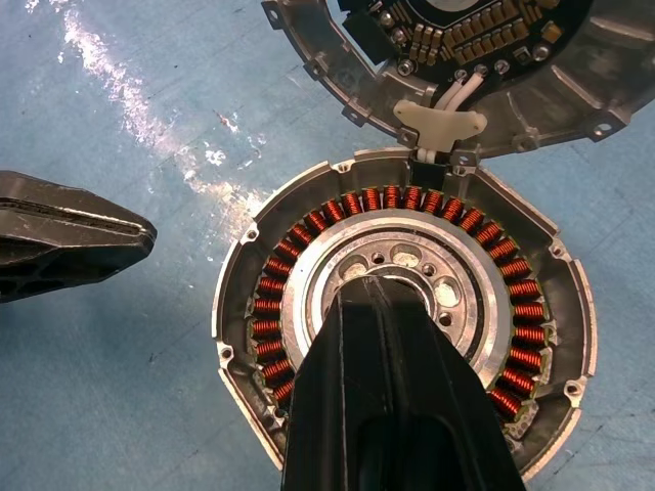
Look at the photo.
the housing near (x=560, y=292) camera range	10.4 cm
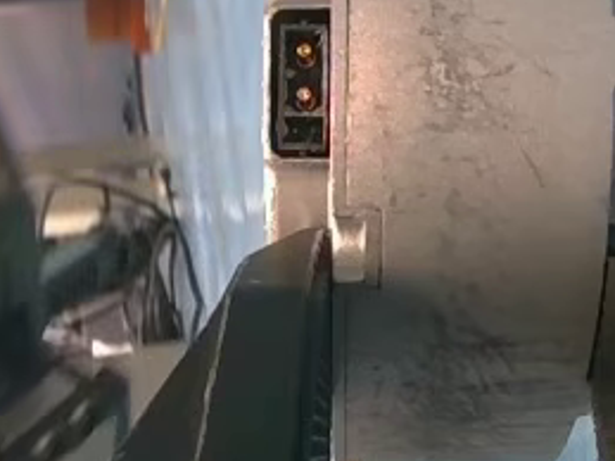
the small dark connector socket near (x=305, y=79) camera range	10.1 cm
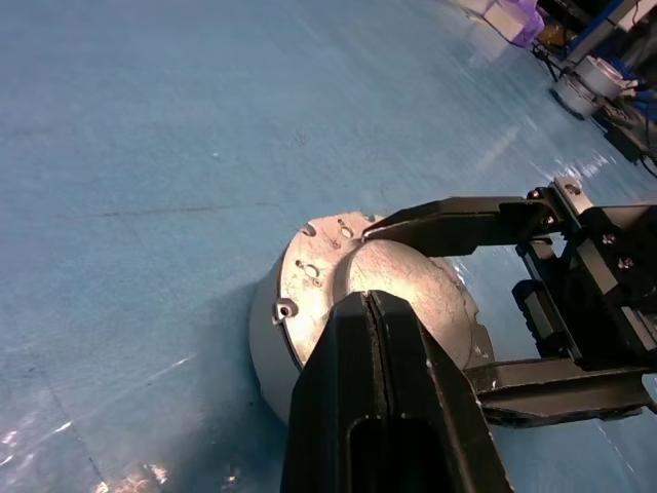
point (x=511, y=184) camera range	39.0 cm
